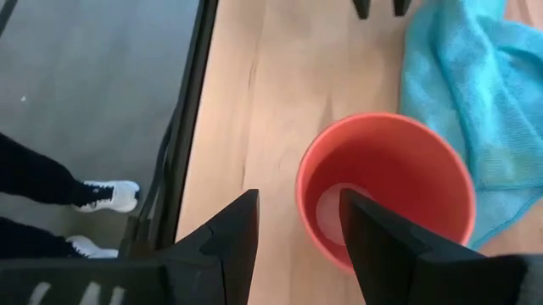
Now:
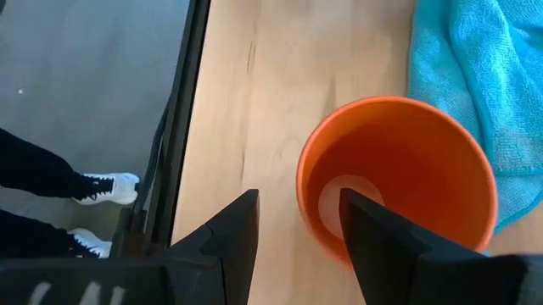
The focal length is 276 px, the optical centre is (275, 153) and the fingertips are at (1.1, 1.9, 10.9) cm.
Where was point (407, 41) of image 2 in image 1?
[400, 61]
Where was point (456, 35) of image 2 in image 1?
[444, 56]
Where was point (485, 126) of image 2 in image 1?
[471, 143]
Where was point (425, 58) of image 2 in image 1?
[416, 77]
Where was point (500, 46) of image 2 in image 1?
[484, 67]
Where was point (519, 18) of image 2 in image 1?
[503, 42]
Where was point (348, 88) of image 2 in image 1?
[344, 105]
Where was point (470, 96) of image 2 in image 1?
[457, 114]
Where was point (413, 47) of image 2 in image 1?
[405, 67]
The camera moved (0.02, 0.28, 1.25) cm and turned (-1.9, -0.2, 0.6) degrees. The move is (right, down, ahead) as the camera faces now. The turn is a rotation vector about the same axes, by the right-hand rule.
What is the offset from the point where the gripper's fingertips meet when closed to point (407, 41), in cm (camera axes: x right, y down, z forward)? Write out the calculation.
Same point in image 1: (400, 61)
Lens distortion: small
With the camera's turn undone = (400, 61) rotated by (1.9, 0.2, -0.6) degrees = (402, 49)
Shift in y = 49 - 41 = 8 px, too small to triangulate
Depth by eye: about 24.9 cm
Right of the camera: about 12.0 cm
Down from the camera: about -10.3 cm
Offset = (right, down, depth) - fingertips = (12.0, -10.3, 24.9) - (1.1, 1.9, 10.9) = (10.9, -12.2, 14.0) cm
Between the fingers? no
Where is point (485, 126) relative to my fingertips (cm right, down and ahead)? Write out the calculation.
Same point in image 1: (471, 143)
Lens distortion: small
With the camera's turn undone = (471, 143) rotated by (1.9, 0.2, -0.6) degrees = (473, 132)
Shift in x = 473 - 485 = -12 px
Pixels from centre = 473 - 275 = 198 px
Depth = (focal length * move right - pixels from centre * move ahead) / shift = (276 * 0.02 - 198 * 1.25) / (-12) = (5.52 - 247.5) / (-12) = -241.98 / (-12) = 20.2 cm
Right of the camera = (x - centre x) * depth / focal length = (485 - 275) * 20.2 / 276 = 15.4 cm
Down from the camera = (y - centre y) * depth / focal length = (126 - 153) * 20.2 / 276 = -2.0 cm
Offset = (right, down, depth) - fingertips = (15.4, -2.0, 20.2) - (1.1, 1.9, 10.9) = (14.3, -3.9, 9.3) cm
Between the fingers? no
